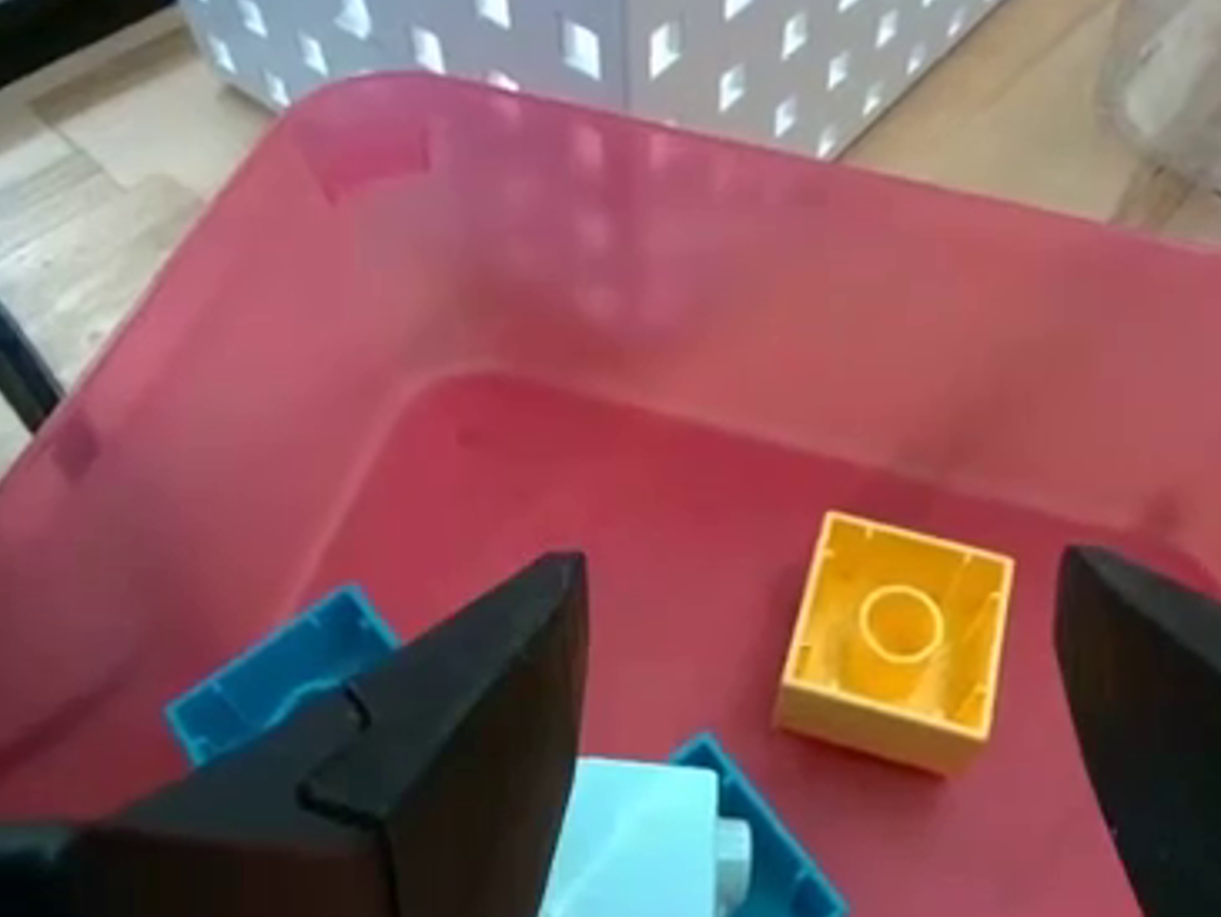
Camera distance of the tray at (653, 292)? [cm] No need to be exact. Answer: 20
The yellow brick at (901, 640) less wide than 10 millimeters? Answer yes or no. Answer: no
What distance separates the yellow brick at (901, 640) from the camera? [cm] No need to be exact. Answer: 17
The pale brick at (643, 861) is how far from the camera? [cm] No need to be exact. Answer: 11
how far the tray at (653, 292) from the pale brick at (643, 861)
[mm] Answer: 110
